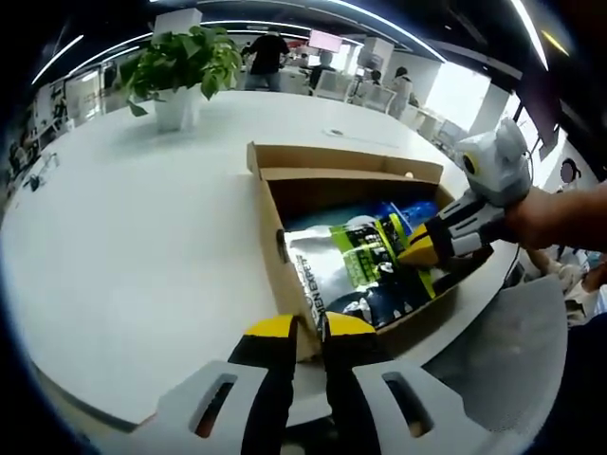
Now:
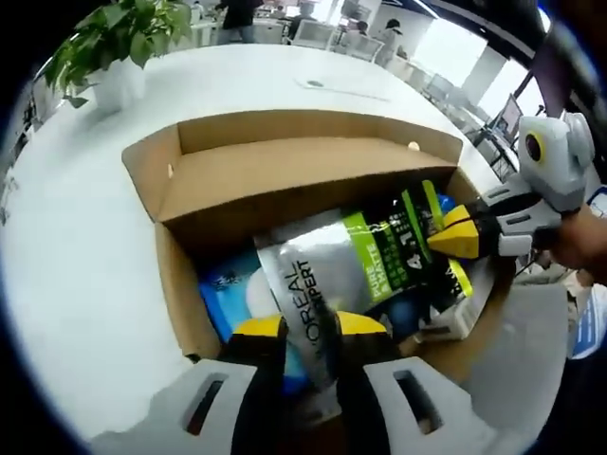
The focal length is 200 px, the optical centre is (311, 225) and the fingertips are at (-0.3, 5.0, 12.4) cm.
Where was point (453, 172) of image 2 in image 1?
[436, 187]
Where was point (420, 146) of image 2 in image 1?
[413, 174]
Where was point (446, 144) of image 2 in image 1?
[432, 170]
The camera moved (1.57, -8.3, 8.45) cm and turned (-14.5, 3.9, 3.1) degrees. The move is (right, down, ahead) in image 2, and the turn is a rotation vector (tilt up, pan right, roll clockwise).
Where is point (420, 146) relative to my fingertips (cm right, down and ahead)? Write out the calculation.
In image 1: (413, 174)
Lens distortion: too large to triangulate
Estimated depth ≈ 23.7 cm
Right of the camera ≈ 15.5 cm
Down from the camera ≈ -11.2 cm
From the fingertips = (right, down, depth) - fingertips = (15.5, -11.2, 23.7) - (-0.3, 5.0, 12.4) = (15.8, -16.2, 11.3) cm
Between the fingers? no
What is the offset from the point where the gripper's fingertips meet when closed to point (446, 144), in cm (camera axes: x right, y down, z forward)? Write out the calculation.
In image 1: (432, 170)
Lens distortion: too large to triangulate
Estimated depth ≈ 20.4 cm
Right of the camera ≈ 17.8 cm
Down from the camera ≈ -10.7 cm
From the fingertips = (right, down, depth) - fingertips = (17.8, -10.7, 20.4) - (-0.3, 5.0, 12.4) = (18.1, -15.7, 8.0) cm
Between the fingers? no
